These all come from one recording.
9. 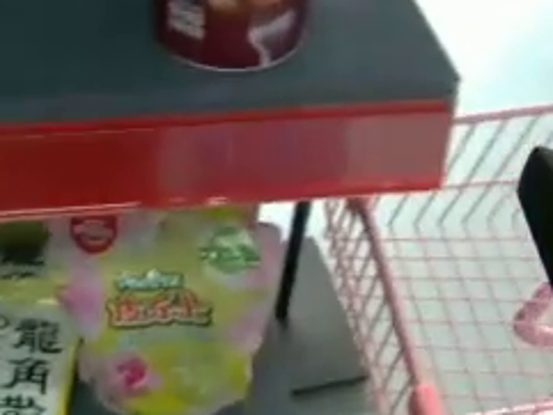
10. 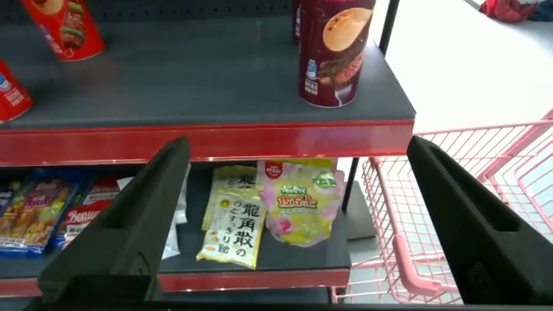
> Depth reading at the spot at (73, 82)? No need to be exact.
around 36 cm
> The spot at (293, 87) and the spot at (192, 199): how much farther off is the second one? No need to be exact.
around 39 cm
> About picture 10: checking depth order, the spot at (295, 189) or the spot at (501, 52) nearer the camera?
the spot at (295, 189)
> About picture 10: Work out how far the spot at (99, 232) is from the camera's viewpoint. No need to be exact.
around 7 cm
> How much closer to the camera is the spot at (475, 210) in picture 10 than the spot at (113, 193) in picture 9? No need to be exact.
22 cm
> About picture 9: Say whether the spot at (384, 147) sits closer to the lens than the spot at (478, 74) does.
yes
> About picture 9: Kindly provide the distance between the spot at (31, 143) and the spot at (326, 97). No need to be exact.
around 12 cm
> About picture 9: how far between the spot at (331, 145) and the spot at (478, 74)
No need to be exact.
around 175 cm
